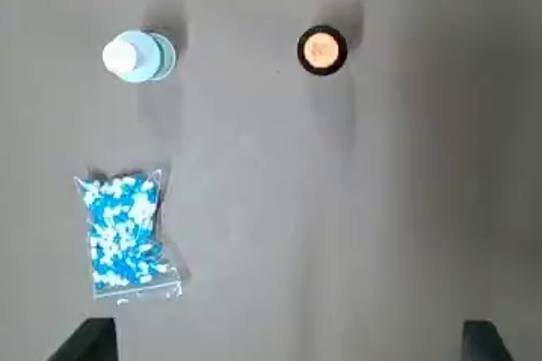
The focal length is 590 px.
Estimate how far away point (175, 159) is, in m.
0.605
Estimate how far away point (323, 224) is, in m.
0.610
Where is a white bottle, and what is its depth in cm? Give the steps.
Pixel: (142, 56)
Endpoints: (139, 30), (139, 82)
Apparent span = 82 - 30 = 52 px
Physical span ≈ 4.5 cm
Depth = focal length * physical span / apparent span = 590 * 4.5 / 52 = 51.1 cm
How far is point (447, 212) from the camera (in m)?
0.605
